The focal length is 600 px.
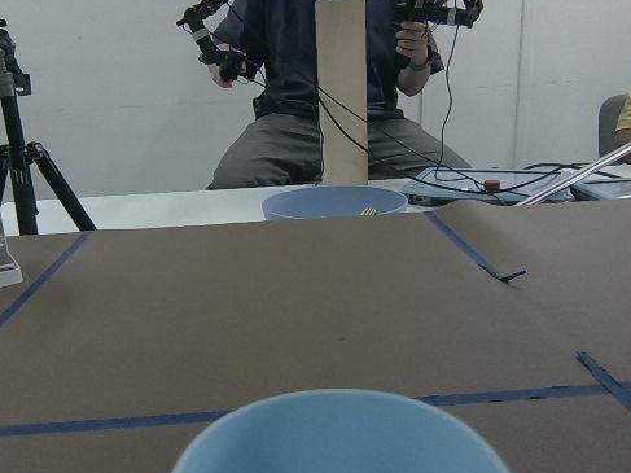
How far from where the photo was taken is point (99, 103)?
7.858 feet

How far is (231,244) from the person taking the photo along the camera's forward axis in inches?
25.08

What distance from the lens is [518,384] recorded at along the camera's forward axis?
35.3 cm

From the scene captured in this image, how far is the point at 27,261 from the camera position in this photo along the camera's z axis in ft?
1.984

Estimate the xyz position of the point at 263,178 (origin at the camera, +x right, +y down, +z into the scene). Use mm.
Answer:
(-123, -138, 1428)

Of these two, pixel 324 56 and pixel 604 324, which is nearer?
pixel 604 324

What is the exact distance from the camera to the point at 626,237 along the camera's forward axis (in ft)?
1.982

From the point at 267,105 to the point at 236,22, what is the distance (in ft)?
0.891

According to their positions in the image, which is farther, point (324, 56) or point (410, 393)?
point (324, 56)

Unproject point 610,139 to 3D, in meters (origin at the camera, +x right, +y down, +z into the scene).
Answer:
(0.876, -0.288, 1.829)

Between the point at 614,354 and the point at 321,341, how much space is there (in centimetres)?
18.5

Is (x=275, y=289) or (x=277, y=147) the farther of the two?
(x=277, y=147)

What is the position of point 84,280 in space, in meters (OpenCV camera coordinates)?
(-0.212, 0.040, 0.545)

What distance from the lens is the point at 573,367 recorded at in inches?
14.60

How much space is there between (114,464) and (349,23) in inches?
43.11

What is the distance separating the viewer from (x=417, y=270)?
54.0 centimetres

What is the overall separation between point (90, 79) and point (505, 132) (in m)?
1.766

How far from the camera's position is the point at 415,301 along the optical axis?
0.474 m

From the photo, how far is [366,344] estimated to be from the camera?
407 millimetres

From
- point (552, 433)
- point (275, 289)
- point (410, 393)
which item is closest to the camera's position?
point (552, 433)

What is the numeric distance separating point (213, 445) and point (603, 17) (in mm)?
2867

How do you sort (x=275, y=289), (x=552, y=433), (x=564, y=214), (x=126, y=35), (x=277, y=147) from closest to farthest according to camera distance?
(x=552, y=433) < (x=275, y=289) < (x=564, y=214) < (x=277, y=147) < (x=126, y=35)

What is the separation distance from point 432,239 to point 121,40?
207.3 centimetres
